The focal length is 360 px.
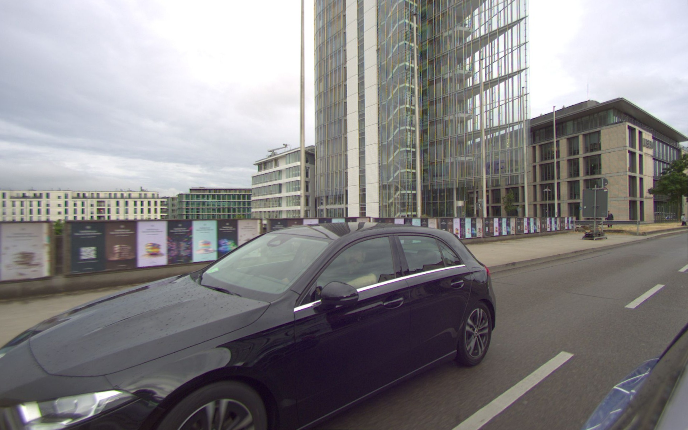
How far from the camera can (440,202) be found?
212 feet

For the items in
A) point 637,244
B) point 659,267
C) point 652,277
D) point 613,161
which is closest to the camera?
point 652,277

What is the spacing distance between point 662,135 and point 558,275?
78660 mm

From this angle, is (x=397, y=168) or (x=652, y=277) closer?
(x=652, y=277)

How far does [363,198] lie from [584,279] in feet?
214

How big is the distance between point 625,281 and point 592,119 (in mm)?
66245

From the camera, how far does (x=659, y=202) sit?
63.3 meters

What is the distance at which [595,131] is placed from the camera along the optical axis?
58.1 meters

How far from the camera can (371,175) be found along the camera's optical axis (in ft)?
226

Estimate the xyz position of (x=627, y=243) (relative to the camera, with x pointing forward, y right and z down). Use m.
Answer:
(17.61, 14.24, 1.57)

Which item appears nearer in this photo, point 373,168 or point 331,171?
point 373,168

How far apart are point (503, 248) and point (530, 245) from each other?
2016mm

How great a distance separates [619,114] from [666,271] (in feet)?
204

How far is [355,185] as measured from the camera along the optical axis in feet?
239

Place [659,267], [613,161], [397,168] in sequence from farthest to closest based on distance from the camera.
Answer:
[397,168]
[613,161]
[659,267]

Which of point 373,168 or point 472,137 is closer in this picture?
point 472,137

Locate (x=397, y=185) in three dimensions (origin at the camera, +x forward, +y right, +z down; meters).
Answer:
(68.76, 11.16, -4.77)

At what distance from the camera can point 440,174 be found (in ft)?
207

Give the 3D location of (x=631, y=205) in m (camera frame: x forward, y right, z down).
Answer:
(52.06, 42.76, -0.80)

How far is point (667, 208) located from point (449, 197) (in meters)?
41.4

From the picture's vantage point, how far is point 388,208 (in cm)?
6532

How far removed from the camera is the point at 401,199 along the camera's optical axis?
62429 mm

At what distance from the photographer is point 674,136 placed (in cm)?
7883
